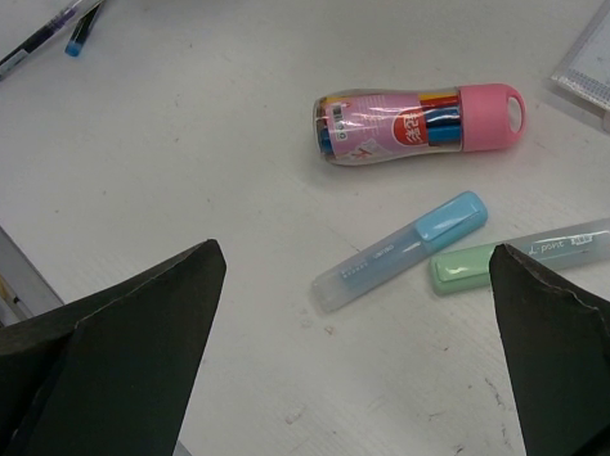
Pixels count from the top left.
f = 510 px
**Question:** Within the frame, could more equal-width items be lined up side by side to the left of the pink-capped pen tube at (416, 125) than to its right?
**Answer:** Yes.

**Question:** If you spun the picture half a turn, which of the pink-capped pen tube at (416, 125) or the blue highlighter at (399, 251) would sit higher in the frame?
**Answer:** The blue highlighter.

